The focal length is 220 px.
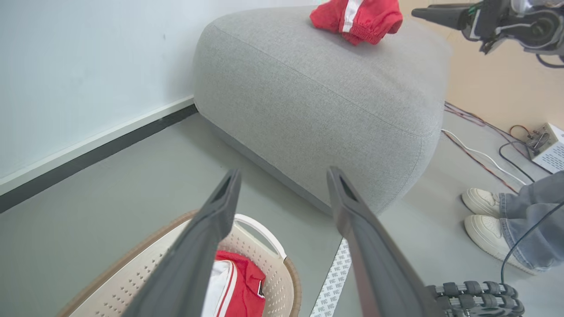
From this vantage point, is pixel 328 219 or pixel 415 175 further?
pixel 328 219

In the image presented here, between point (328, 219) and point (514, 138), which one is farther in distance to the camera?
point (514, 138)

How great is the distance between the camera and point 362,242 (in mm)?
75

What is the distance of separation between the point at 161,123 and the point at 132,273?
0.424 meters

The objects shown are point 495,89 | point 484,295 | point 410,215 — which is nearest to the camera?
point 484,295

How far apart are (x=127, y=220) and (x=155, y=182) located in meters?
0.100

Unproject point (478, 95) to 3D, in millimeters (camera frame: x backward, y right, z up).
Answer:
(-1145, 1093, 313)

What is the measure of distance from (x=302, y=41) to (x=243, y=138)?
0.241 m

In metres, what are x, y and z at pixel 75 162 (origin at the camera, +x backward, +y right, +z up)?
(-0.448, -0.445, -0.022)

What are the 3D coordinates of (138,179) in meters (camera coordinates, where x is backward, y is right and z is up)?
(-0.486, -0.327, -0.064)

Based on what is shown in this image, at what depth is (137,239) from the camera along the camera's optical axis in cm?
40.0

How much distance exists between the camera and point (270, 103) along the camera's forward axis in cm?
41.2

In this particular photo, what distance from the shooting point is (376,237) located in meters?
0.074

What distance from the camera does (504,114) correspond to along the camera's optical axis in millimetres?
1129

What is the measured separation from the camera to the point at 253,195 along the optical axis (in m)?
0.534

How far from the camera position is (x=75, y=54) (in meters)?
0.353

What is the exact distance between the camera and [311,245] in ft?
1.597

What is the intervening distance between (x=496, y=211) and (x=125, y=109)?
3.599 ft

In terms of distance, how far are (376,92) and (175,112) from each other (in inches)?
21.27

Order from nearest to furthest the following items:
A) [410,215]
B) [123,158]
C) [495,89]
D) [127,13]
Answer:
[127,13] → [123,158] → [410,215] → [495,89]

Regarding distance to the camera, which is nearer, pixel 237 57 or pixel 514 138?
pixel 237 57

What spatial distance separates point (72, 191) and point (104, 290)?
11.60 inches

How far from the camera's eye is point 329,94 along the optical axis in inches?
14.66
